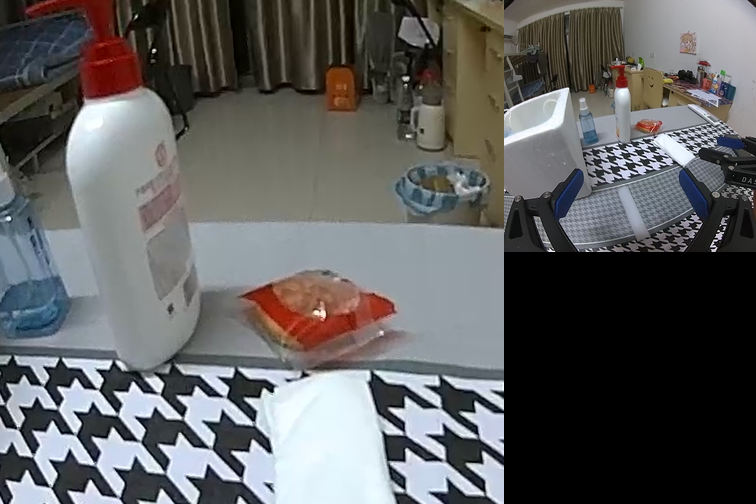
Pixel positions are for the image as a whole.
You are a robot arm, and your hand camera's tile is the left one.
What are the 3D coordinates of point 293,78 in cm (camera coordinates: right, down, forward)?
(25.9, -113.0, 367.4)

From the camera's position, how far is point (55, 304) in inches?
14.21

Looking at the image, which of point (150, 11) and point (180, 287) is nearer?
point (180, 287)

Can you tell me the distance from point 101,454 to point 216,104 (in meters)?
3.480

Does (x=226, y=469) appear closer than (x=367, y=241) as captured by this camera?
Yes

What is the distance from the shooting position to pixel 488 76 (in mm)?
1803

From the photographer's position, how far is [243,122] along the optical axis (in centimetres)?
320.1

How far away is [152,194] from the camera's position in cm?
28.0

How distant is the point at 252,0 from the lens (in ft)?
11.302

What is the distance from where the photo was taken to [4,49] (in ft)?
10.400

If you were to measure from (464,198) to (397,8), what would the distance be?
6.185 ft

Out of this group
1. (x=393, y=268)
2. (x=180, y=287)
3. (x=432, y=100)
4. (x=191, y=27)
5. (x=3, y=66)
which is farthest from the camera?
(x=191, y=27)

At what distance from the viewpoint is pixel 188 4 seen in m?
3.516

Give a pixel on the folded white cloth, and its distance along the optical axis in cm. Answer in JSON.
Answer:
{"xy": [336, 494], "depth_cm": 21.1}

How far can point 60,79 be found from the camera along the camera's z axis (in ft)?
9.719

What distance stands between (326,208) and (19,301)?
74.33 inches

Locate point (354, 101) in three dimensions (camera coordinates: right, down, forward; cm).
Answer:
(57.5, -87.2, 326.2)

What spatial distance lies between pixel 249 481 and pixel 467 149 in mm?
2518
